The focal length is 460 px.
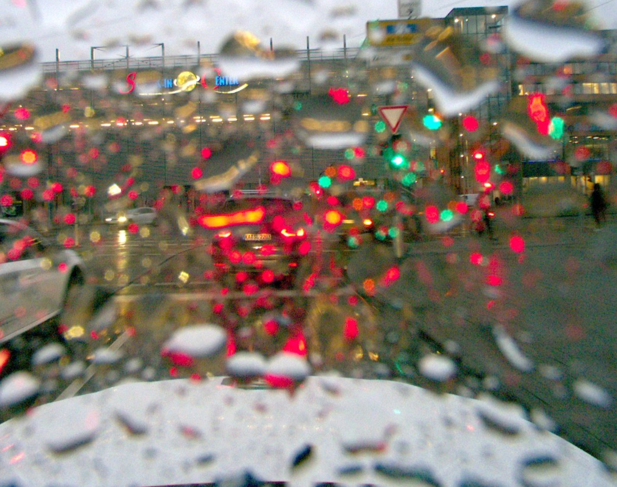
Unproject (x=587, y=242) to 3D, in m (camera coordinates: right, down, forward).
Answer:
(7.66, -0.09, 14.08)

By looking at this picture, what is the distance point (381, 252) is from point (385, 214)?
4.81m

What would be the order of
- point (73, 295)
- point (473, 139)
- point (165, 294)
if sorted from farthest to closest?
point (473, 139)
point (165, 294)
point (73, 295)

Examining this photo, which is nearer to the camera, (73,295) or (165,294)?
(73,295)

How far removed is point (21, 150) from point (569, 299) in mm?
11717

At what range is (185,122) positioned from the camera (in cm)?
6441

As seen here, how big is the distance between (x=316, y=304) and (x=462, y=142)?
6825 millimetres

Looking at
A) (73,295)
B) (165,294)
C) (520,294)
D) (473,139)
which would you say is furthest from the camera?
(473,139)

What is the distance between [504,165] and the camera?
1212cm

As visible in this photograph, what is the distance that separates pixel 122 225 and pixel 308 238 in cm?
2663

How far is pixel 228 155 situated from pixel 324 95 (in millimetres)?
54953

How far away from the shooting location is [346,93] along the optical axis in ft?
40.6

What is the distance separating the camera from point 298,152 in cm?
6622

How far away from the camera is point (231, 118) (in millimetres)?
64843

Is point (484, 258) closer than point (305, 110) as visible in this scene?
Yes

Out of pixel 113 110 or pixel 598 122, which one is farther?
pixel 598 122

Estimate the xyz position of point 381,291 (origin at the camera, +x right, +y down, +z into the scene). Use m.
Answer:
(1.16, 0.76, 8.01)

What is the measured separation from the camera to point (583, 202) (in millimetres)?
19308

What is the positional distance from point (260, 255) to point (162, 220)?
28.2 m

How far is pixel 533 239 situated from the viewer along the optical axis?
51.0 ft

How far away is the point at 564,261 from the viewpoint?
10.1 meters

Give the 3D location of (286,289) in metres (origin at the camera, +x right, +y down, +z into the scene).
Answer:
(-0.43, 0.78, 8.17)

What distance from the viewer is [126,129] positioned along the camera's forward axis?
6367 centimetres
